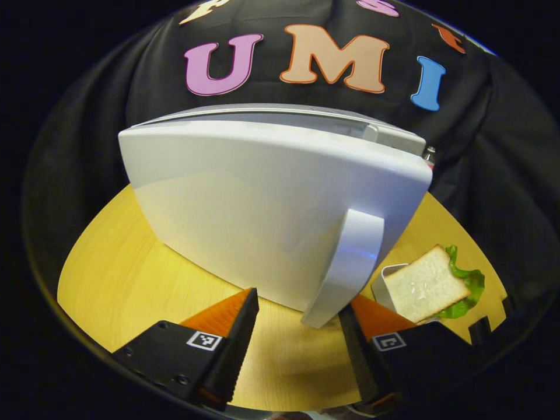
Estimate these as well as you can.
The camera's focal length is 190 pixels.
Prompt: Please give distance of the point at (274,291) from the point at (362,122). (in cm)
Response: 25.0 centimeters

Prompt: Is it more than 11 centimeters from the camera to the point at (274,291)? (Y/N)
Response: Y

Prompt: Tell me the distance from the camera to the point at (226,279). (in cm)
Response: 24.8 centimeters

